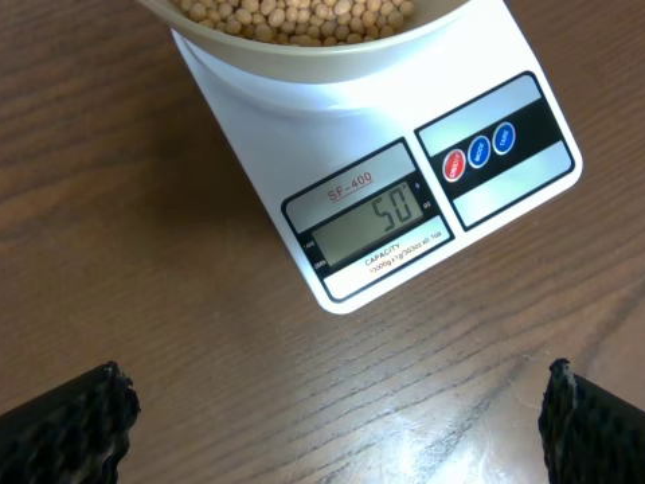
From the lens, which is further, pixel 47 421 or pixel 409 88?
pixel 409 88

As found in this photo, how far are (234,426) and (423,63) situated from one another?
202 millimetres

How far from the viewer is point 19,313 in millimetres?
218

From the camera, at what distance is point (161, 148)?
0.217 metres

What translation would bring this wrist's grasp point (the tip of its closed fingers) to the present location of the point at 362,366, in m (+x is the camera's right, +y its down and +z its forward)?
(0.017, 0.029, 0.123)

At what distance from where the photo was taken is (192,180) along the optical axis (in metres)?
0.217

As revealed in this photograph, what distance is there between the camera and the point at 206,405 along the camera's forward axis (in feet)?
0.716

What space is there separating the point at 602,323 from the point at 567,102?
0.118 m

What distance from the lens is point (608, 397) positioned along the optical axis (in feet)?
0.257

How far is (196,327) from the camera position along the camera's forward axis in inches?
8.57

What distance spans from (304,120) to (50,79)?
12.6cm

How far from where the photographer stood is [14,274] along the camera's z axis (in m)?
0.217

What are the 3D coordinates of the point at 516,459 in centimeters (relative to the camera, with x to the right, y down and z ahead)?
(9.9, 11.0, 21.5)

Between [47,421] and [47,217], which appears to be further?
[47,217]

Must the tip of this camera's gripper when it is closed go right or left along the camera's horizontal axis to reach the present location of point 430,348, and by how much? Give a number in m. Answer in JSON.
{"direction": "right", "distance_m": 0.052}

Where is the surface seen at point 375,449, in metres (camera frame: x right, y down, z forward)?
(0.027, 0.104, 0.216)

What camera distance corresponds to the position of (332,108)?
210mm

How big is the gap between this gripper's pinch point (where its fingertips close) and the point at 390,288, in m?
0.124

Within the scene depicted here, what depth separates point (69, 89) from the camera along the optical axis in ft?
0.712

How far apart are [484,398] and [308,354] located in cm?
9.2

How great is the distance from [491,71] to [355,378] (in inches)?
6.57

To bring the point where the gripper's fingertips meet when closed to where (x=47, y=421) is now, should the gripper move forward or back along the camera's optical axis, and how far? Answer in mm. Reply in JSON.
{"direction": "back", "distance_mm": 21}

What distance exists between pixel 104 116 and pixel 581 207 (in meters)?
0.247

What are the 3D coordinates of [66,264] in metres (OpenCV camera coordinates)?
(-0.125, 0.011, 0.217)
